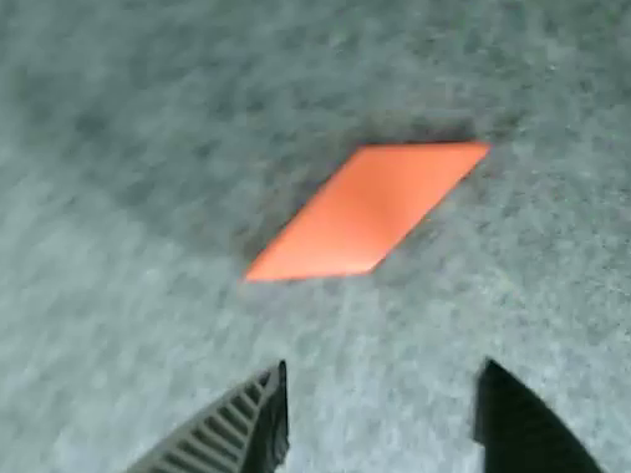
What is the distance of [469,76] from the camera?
154 millimetres

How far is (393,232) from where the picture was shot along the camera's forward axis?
0.166m

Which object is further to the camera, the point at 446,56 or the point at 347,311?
the point at 347,311

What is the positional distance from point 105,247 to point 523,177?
0.127m

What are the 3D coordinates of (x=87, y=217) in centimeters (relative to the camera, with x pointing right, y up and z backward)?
(-6.6, 0.6, -16.7)

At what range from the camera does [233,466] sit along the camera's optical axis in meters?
0.086

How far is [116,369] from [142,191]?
0.209ft

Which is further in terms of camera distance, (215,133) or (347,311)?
(347,311)

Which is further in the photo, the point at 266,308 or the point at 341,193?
the point at 266,308

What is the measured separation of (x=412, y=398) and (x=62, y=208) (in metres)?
0.129

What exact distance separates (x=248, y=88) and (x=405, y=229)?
0.060 m

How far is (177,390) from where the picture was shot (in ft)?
0.635

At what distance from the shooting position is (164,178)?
0.164 m

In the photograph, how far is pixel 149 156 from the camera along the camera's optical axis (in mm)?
161

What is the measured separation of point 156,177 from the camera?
0.163 meters

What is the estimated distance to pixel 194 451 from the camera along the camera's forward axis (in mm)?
89

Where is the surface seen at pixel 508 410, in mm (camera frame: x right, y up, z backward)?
(33, -29, -93)
